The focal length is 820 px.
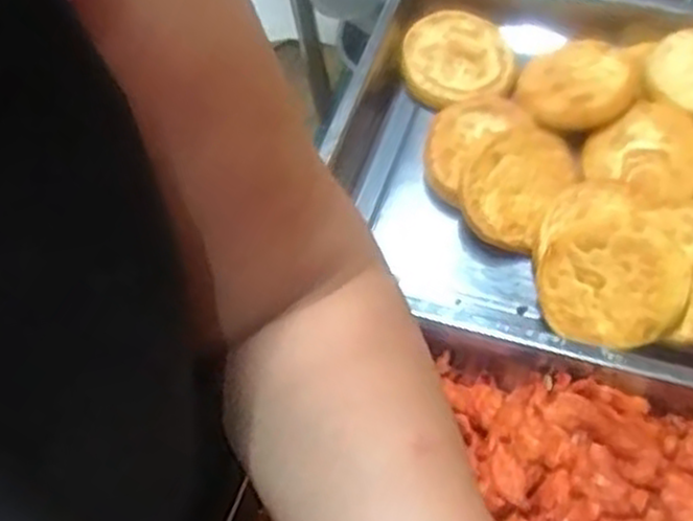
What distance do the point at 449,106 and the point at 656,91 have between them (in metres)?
0.173

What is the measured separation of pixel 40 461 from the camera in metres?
0.235

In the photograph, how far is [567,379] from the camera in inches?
20.21

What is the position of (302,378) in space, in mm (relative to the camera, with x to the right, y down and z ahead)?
(-17, 46, 328)

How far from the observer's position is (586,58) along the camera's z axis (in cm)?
70.2

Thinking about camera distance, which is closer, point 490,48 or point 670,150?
point 670,150

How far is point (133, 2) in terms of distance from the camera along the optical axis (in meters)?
0.250

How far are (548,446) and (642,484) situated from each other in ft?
0.197

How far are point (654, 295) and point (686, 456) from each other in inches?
4.14

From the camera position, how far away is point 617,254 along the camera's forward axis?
545 millimetres

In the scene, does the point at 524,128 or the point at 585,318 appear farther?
the point at 524,128

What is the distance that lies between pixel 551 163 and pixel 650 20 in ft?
0.703

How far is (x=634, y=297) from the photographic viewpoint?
545 millimetres

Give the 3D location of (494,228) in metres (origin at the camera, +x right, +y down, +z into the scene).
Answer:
(0.112, -0.024, 0.609)

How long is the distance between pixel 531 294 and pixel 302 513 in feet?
1.068

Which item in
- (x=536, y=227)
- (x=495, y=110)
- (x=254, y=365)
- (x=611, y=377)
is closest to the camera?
(x=254, y=365)

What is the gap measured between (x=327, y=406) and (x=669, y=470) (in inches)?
10.41

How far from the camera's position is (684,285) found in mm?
529

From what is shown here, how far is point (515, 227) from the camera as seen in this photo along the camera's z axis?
0.610 metres

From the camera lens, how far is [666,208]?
0.559 metres

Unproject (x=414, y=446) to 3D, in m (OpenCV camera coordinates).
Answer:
(0.027, 0.073, 0.324)

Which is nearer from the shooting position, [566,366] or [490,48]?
[566,366]

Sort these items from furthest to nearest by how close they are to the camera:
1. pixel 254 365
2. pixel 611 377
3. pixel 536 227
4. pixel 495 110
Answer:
pixel 495 110 > pixel 536 227 > pixel 611 377 > pixel 254 365
